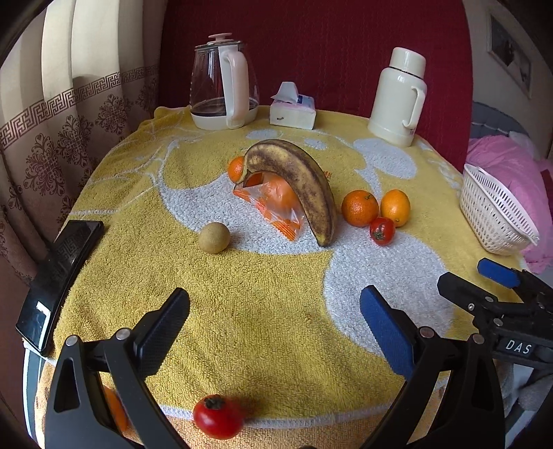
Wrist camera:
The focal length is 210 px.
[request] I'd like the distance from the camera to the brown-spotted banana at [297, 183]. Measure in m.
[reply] Approximately 0.172 m.
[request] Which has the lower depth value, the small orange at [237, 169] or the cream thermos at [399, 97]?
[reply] The small orange.
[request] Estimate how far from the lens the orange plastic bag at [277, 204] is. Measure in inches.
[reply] Approximately 7.8 in.
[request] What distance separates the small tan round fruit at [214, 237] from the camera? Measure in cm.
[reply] Approximately 17.2 cm.
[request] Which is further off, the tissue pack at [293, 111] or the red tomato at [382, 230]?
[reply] The tissue pack.
